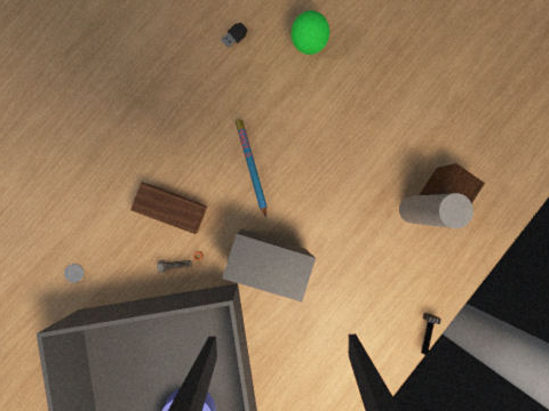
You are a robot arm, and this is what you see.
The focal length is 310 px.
Distance from the cylinder at [437, 210] to the spot at pixel [386, 219], in cm?
Looks like 8.4 centimeters.
Can you measure the bolt at [165, 265] to the cube at [453, 182], in cm?
Roughly 32.9 centimeters in a straight line.
how much further is the pencil at [252, 166] than the block at [269, 265] from the cam
(Unit: cm)
About 5.4 centimeters further away.
So how far away from us is the spot at pixel [321, 243] in this picture, in cm?
36.3 centimeters or so.
Nearer to camera: the coin at [74, 273], or the cylinder at [437, 210]?
Closer: the cylinder
